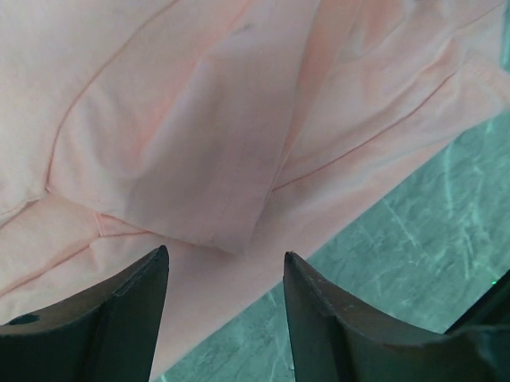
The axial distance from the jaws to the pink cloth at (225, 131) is 6.9 centimeters.
